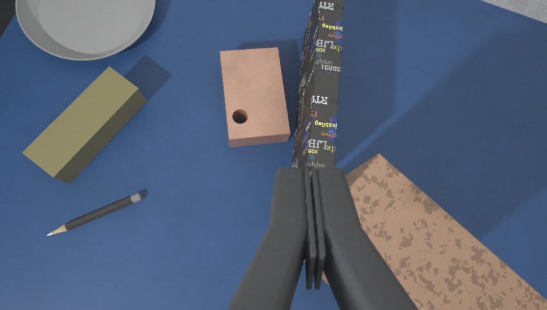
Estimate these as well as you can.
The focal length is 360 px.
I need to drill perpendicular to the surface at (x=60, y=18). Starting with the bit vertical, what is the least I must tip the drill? 0 degrees
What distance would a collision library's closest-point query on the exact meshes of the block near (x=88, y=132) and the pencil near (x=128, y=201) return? 1.5 in
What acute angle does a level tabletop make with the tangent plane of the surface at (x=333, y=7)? 0 degrees
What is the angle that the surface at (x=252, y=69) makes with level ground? 0 degrees
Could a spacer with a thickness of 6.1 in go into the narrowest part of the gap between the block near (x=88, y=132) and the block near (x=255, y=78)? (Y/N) N
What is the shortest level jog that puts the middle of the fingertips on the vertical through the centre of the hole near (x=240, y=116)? 4.6 in
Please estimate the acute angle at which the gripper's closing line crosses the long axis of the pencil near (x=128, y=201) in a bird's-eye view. 26 degrees
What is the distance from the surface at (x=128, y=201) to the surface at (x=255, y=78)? 7.2 in
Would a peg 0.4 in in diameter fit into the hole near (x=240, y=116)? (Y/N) Y
